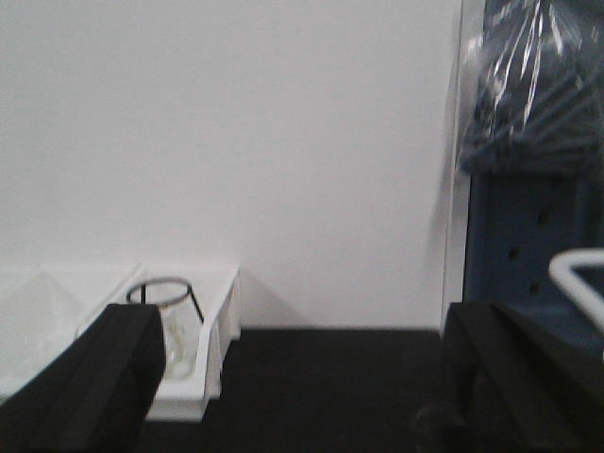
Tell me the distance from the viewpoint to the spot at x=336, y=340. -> 711 mm
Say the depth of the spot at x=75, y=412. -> 77 mm
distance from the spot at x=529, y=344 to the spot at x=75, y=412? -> 82 mm
